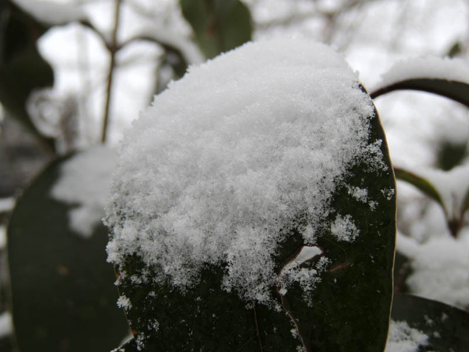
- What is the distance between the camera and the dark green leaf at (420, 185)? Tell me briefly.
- The dark green leaf at (420, 185) lies at roughly 12.0 centimeters from the camera.
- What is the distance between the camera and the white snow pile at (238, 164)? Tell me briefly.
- The white snow pile at (238, 164) lies at roughly 7.6 centimeters from the camera.
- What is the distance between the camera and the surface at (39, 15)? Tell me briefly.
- The surface at (39, 15) lies at roughly 15.3 centimeters from the camera.
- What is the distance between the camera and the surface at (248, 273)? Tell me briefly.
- The surface at (248, 273) lies at roughly 7.4 centimeters from the camera.
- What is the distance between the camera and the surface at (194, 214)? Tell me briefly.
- The surface at (194, 214) lies at roughly 7.6 centimeters from the camera.
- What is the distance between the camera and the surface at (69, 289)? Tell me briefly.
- The surface at (69, 289) lies at roughly 12.7 centimeters from the camera.
